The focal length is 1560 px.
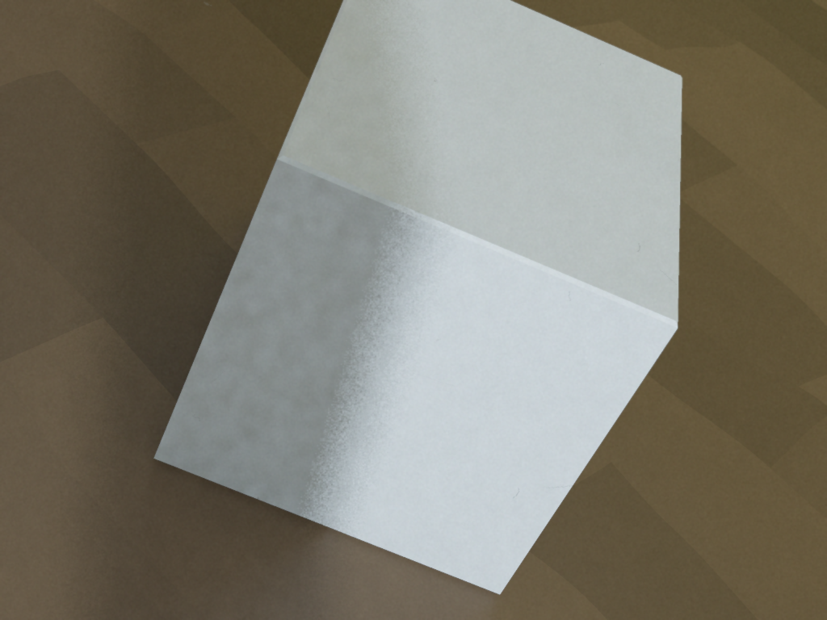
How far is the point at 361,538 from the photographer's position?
35.0cm

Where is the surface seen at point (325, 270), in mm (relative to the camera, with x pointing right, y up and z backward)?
(-17, 8, -307)

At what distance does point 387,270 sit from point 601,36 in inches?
12.13

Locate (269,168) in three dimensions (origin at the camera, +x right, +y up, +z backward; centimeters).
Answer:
(-4.1, 4.0, -44.4)

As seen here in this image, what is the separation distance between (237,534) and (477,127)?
10.2cm

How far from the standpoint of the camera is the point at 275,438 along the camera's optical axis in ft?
1.102

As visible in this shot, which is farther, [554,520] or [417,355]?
[554,520]

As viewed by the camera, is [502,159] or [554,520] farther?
[554,520]

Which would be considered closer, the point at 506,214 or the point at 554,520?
the point at 506,214

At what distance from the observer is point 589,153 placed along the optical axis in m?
0.338

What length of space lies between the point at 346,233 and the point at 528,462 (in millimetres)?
66

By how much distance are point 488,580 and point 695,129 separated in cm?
25.9

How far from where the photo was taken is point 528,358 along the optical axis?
313mm

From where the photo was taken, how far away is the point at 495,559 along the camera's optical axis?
348mm

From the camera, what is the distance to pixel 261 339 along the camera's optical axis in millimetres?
320

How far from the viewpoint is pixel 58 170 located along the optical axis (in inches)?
16.02

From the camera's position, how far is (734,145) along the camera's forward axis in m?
0.564
